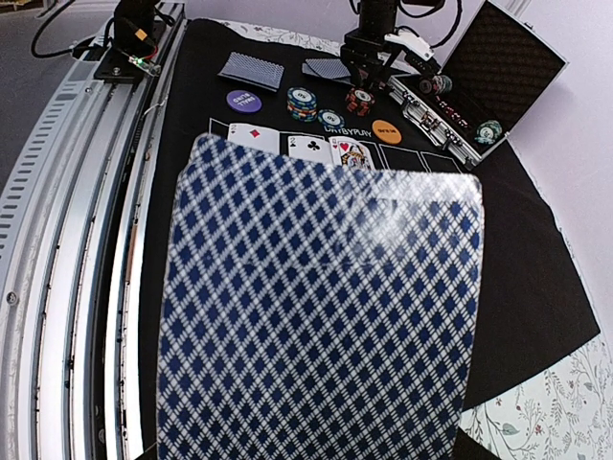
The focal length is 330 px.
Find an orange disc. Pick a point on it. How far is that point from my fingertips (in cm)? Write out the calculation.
Where the fingertips would meet: at (312, 394), depth ~ 9.3 cm
Orange disc: at (384, 129), depth ~ 46.1 cm
Ahead = object depth - fingertip depth = 46.1 - 9.3 = 36.8 cm
Right of the fingertips ~ 11.2 cm
Down from the fingertips ~ -19.8 cm
Total distance = sqrt(ahead**2 + right**2 + down**2) = sqrt(36.8**2 + 11.2**2 + (-19.8)**2) = 43.3 cm
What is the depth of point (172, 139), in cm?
29.9
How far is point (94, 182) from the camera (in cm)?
27.1
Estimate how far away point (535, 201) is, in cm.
52.6
